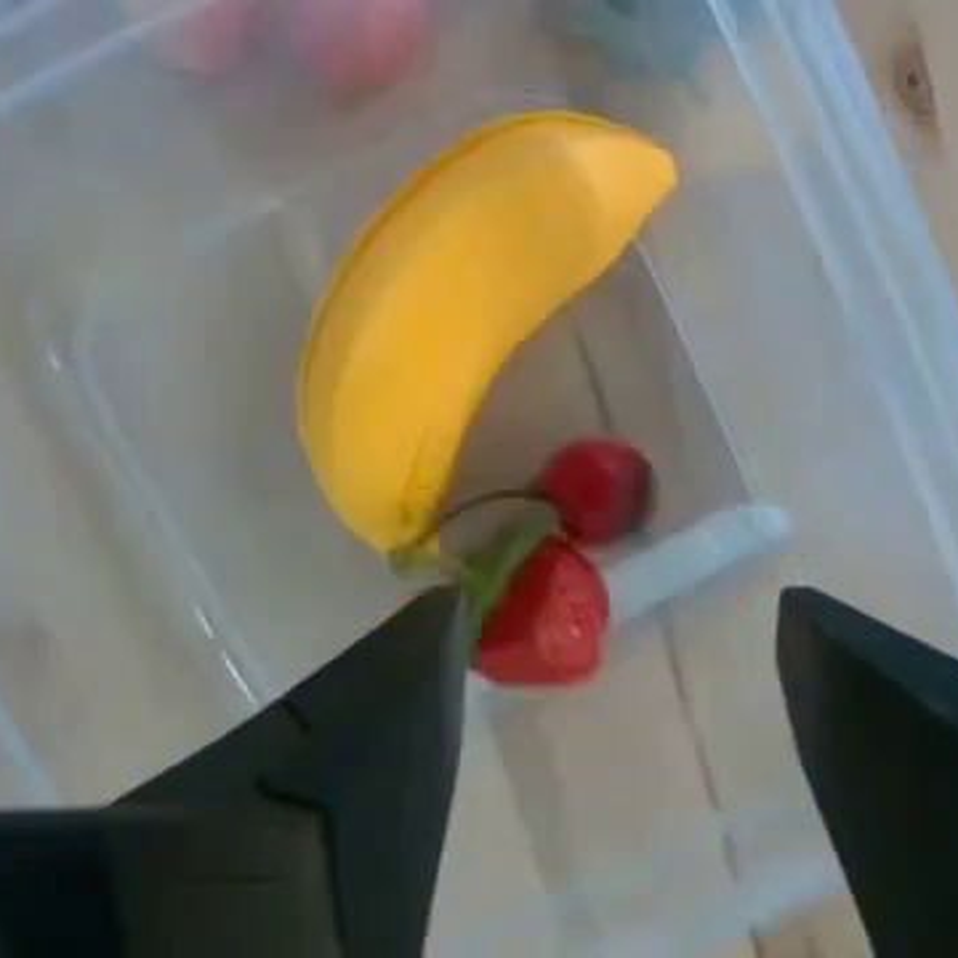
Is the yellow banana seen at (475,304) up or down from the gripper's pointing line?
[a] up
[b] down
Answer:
a
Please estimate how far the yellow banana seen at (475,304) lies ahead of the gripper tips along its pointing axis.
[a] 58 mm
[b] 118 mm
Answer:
a
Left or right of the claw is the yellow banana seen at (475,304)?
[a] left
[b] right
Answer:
a
